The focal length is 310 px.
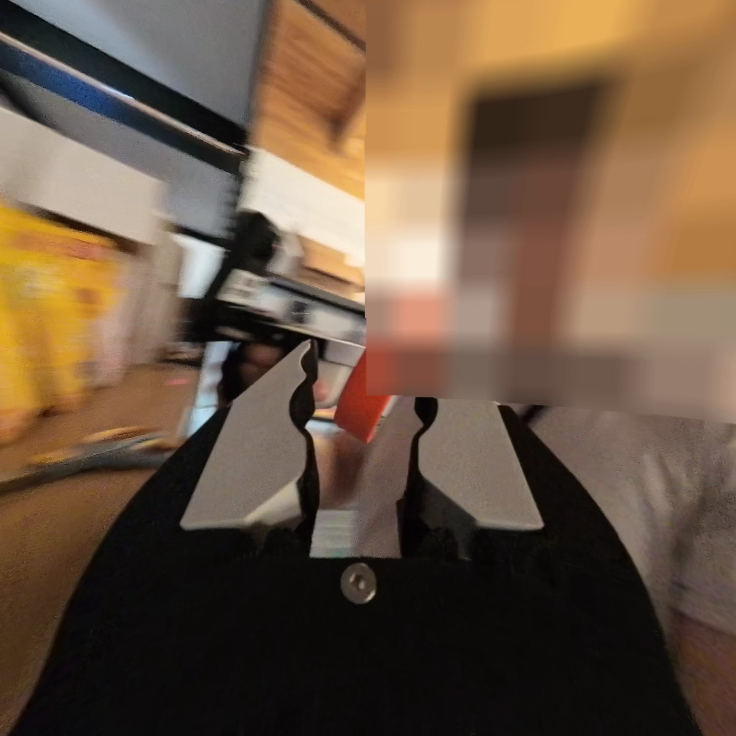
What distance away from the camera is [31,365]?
292mm

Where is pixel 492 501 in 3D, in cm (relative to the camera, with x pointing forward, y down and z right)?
(6.6, 2.9, 2.7)

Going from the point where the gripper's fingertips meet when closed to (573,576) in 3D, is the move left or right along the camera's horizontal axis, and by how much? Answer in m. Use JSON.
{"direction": "right", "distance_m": 0.037}

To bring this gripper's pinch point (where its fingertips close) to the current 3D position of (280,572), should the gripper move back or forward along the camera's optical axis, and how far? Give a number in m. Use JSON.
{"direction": "back", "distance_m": 0.101}

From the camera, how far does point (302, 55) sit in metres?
2.50

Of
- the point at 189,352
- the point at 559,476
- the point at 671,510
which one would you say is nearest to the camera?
the point at 559,476

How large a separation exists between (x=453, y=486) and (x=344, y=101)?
374.7cm

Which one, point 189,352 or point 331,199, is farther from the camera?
point 331,199

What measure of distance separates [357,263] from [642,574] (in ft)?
11.09

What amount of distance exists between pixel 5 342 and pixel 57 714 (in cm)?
34.2

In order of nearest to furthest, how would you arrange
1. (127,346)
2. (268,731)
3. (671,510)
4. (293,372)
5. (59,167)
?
(268,731), (293,372), (671,510), (59,167), (127,346)

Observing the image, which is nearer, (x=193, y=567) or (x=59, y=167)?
(x=193, y=567)

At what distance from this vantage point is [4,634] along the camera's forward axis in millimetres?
132

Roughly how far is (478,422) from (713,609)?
0.23 metres

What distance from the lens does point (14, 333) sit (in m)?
0.26

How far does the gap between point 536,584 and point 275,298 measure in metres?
3.22

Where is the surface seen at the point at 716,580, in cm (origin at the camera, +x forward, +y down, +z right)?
(17.9, 12.3, 20.2)

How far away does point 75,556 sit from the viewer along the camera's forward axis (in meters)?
0.18

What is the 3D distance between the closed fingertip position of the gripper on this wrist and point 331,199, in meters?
3.48

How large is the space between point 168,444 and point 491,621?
37.7 cm

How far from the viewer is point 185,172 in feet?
3.46

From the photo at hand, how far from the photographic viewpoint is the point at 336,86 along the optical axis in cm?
273.5

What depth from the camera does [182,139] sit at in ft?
2.60

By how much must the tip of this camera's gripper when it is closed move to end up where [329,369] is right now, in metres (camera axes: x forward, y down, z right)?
(0.085, 0.015, -0.029)

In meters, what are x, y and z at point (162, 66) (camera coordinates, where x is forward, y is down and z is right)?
(0.612, -0.598, -0.407)

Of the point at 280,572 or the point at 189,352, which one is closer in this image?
the point at 280,572

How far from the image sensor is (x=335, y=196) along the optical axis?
317.0 centimetres
